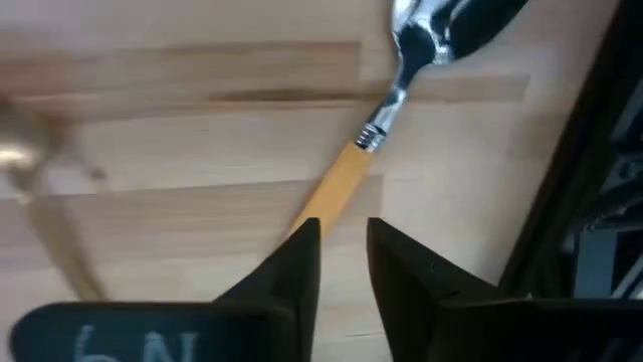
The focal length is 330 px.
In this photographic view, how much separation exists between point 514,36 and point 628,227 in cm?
9.9

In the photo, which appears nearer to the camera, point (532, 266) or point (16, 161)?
point (16, 161)

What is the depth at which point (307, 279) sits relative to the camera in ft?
0.226

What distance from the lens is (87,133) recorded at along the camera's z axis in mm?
125

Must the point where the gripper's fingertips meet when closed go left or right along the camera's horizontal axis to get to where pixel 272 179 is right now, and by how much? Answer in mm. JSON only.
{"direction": "left", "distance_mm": 31}

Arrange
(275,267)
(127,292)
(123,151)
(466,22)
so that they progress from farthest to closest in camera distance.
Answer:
1. (127,292)
2. (123,151)
3. (466,22)
4. (275,267)

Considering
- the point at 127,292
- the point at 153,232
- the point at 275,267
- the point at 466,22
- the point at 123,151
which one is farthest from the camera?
the point at 127,292

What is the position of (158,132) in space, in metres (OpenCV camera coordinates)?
(-0.063, -0.018, 0.128)

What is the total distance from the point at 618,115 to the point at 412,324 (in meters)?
0.117

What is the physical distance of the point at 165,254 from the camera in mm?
164

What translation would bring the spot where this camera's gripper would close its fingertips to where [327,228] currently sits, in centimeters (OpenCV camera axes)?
(-0.7, 0.6, 4.8)

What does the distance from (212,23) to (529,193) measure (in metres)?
0.160

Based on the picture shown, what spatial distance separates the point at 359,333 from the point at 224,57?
0.616ft

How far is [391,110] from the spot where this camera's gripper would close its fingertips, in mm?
53

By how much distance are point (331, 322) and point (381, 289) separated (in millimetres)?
131

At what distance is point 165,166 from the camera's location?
136mm

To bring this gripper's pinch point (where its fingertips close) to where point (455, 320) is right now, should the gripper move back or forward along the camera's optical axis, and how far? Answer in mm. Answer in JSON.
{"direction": "back", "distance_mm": 54}

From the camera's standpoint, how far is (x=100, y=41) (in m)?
0.108

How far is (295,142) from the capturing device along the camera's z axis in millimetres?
135

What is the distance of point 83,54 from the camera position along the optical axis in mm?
110

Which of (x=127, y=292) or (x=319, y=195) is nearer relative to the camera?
(x=319, y=195)

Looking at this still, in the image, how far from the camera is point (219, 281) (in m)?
0.178

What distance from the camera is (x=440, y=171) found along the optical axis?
0.488ft

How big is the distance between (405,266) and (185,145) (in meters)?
0.099

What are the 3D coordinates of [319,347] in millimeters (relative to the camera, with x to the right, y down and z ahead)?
(0, 116, 222)

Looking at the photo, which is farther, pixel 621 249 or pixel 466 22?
pixel 621 249

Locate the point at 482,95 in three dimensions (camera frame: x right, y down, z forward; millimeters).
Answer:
(65, -33, 130)
